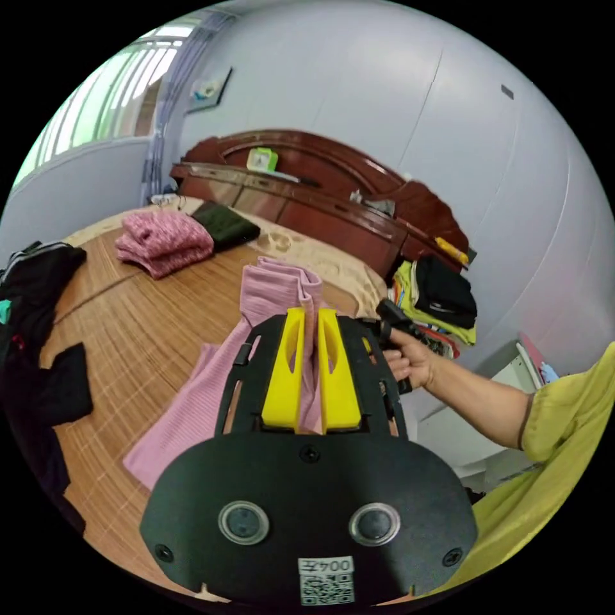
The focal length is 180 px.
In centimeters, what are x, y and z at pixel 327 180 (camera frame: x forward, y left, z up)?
(115.8, -14.4, 99.9)

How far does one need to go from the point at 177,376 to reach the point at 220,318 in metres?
0.26

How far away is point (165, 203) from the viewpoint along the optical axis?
120.0 centimetres

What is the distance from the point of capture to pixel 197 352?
470 mm

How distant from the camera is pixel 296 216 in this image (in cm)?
116.1

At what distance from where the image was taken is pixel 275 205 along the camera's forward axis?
1182mm

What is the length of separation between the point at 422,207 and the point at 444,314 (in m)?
0.82

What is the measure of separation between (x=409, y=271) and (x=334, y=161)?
0.99 metres

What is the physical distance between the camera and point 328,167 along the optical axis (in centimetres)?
111.2

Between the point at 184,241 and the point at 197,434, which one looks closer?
the point at 197,434

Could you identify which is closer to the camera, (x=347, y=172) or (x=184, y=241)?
(x=184, y=241)

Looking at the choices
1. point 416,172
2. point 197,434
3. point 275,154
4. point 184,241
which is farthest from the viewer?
point 275,154

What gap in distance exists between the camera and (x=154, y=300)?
0.54 m

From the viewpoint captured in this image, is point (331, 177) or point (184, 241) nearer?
point (184, 241)

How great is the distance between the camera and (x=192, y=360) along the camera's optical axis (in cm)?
44.5

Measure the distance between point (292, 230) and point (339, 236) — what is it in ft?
1.05

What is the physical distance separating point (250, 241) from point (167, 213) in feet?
1.82

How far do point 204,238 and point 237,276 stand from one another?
248mm

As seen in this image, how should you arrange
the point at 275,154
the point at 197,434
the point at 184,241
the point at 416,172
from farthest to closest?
1. the point at 275,154
2. the point at 416,172
3. the point at 184,241
4. the point at 197,434

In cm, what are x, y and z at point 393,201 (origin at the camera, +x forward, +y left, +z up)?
(108.2, -61.6, 80.6)

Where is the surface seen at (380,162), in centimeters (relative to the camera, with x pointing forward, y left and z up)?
(100.5, -53.7, 111.9)

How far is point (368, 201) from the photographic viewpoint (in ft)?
3.64

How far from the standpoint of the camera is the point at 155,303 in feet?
1.74
